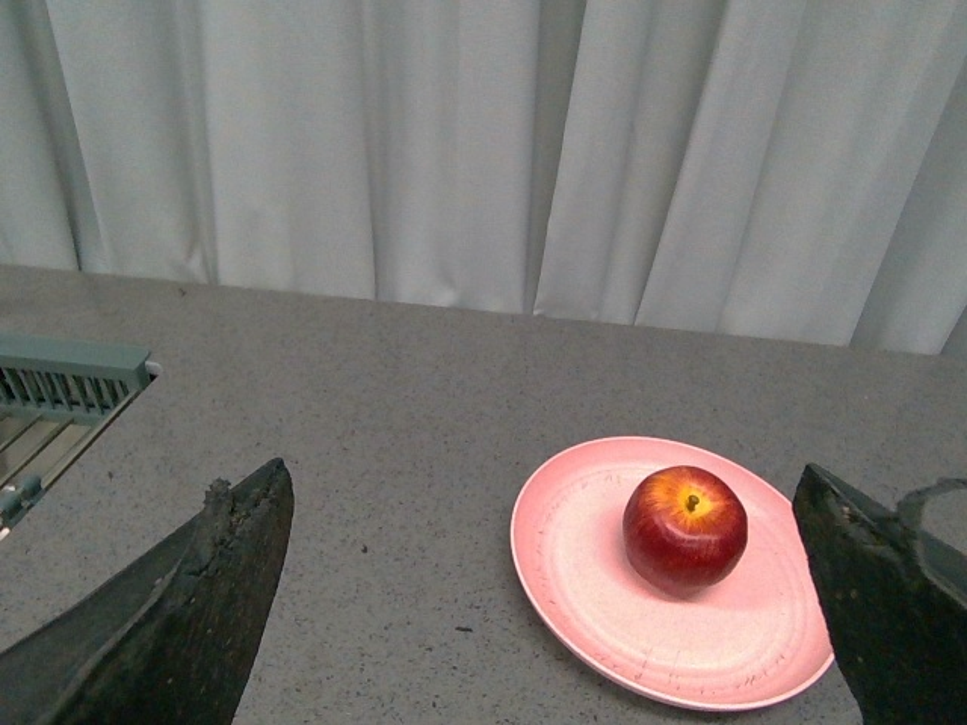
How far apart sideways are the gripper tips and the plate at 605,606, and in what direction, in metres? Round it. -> 0.07 right
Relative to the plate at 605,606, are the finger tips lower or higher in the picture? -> higher
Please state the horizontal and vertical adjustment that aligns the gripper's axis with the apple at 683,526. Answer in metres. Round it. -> 0.12 right, 0.21 down
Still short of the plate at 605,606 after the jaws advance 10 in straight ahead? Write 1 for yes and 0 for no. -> 0
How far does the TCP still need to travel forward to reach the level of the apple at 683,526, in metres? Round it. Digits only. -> 0.20
